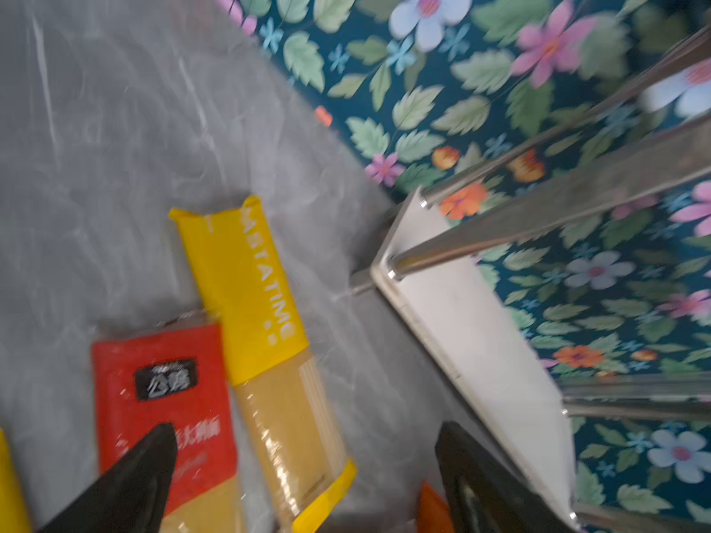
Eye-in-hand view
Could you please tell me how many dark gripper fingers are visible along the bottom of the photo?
Two
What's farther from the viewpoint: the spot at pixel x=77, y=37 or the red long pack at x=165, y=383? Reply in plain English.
Depth comparison of the spot at pixel x=77, y=37 and the red long pack at x=165, y=383: the farther is the spot at pixel x=77, y=37.
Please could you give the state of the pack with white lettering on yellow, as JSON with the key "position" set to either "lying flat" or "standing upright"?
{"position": "lying flat"}
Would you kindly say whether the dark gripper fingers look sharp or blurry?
Blurry
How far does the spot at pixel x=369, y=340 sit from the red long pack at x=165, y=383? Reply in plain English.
A string stretched from the red long pack at x=165, y=383 to the spot at pixel x=369, y=340 would measure 9.7 inches.
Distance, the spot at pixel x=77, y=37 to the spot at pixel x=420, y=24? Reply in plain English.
Measured in 3D, the distance from the spot at pixel x=77, y=37 to the spot at pixel x=420, y=24 is 14.5 inches.
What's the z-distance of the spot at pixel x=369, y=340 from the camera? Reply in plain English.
The camera depth at the spot at pixel x=369, y=340 is 15.2 inches.
